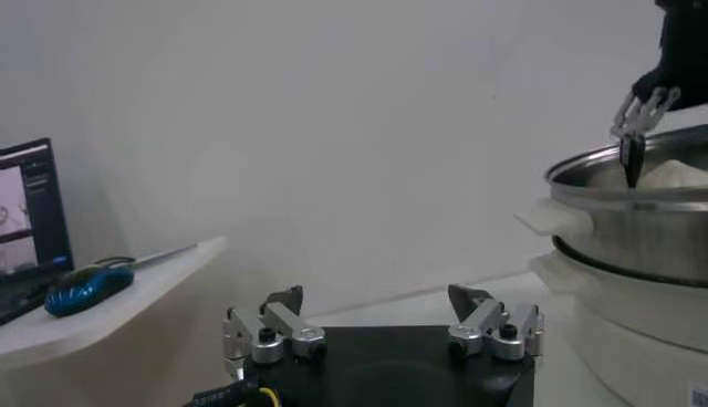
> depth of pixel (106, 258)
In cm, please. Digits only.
72.2
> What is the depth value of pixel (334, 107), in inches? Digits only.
25.6
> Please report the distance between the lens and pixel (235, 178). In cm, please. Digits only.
68.3
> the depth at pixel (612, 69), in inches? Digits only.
23.7
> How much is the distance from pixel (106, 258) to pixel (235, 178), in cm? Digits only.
31.5
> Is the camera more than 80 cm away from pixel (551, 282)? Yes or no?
no
